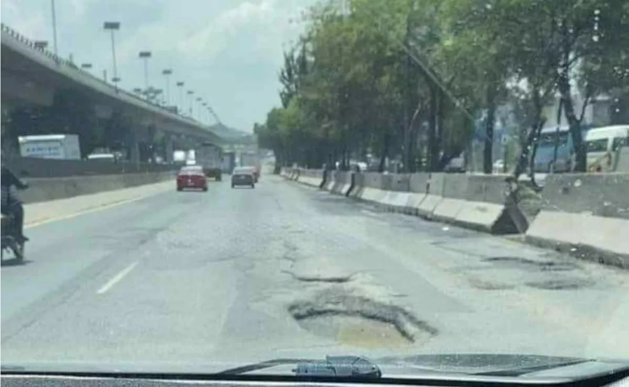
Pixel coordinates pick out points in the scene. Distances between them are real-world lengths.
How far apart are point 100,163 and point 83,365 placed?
233ft

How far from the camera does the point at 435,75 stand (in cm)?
4512

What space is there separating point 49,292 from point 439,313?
515 cm

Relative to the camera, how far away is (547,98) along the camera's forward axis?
121 feet

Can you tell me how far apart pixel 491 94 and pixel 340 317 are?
87.3 feet

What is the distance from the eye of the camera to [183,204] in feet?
151

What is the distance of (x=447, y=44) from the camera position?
117 ft

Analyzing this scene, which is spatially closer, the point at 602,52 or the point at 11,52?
the point at 602,52

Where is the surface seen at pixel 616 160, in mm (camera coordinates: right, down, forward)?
(11062, -1197, 42594)

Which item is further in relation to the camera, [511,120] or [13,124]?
[13,124]

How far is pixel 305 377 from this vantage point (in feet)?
14.7

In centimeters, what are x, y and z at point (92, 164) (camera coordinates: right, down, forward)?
(-1375, -178, 7188)

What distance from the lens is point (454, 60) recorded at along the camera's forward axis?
119ft

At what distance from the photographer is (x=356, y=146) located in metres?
77.8

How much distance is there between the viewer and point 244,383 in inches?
175

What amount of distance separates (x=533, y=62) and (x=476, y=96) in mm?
8362

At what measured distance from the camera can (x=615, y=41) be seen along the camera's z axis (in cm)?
3212

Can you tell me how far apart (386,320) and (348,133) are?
5409 cm

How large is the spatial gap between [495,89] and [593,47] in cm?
471

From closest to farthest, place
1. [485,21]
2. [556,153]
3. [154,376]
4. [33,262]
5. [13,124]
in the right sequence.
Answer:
[154,376] < [33,262] < [485,21] < [556,153] < [13,124]

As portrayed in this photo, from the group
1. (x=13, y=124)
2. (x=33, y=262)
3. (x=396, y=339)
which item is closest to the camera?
(x=396, y=339)

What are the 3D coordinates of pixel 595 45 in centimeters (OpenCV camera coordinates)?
(790, -415, 3266)

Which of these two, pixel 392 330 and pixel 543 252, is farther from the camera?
pixel 543 252
